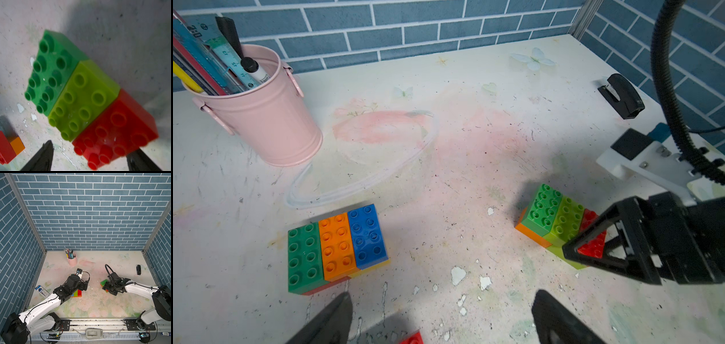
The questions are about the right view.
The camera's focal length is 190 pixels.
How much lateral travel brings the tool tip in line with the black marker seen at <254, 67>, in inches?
7.8in left
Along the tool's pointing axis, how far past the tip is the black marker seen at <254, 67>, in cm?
17.1cm
